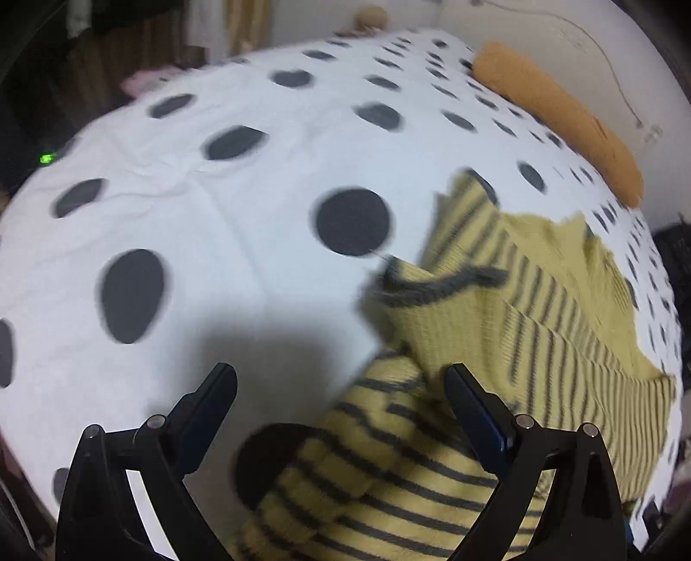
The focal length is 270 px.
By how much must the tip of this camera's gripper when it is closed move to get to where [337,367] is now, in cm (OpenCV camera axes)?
(-0.1, 0.8, 1.4)

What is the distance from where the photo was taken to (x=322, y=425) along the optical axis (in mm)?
124

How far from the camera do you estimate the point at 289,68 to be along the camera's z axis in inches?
12.16

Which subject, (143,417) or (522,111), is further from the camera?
(522,111)

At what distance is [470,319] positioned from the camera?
0.133m

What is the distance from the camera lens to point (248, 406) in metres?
0.127

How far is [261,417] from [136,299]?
10.9 cm

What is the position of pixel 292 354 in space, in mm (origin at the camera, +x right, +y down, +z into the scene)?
(-26, 36, 144)

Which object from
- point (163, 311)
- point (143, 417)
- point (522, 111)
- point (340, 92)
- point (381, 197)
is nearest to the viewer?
point (143, 417)

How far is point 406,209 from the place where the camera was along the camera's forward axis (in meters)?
0.207

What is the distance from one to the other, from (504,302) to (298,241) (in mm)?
142

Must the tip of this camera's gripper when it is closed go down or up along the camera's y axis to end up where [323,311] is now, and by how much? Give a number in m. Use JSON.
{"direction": "up", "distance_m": 0.022}

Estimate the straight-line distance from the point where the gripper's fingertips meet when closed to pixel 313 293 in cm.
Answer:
4.8

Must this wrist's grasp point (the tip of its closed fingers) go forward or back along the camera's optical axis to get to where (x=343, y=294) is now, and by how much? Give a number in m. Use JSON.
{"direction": "forward", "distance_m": 0.034}

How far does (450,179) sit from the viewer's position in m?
0.241

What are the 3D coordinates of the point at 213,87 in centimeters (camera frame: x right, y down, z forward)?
(-17.1, -27.6, 25.4)

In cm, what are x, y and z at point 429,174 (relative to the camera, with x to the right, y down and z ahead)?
(8.8, -11.4, 23.6)

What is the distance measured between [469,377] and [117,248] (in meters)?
0.233

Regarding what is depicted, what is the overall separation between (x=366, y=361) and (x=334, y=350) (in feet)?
0.063

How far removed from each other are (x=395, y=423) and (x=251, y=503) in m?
0.090

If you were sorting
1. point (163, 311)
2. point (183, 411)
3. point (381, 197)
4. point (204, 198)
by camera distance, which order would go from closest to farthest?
point (183, 411) → point (163, 311) → point (204, 198) → point (381, 197)

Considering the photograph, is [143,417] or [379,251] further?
[379,251]

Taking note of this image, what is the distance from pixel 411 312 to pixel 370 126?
234 mm

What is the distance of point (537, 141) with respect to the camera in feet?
1.372

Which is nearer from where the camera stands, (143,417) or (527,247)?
(143,417)

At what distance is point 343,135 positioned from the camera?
23.9cm

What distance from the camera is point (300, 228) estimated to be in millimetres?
180
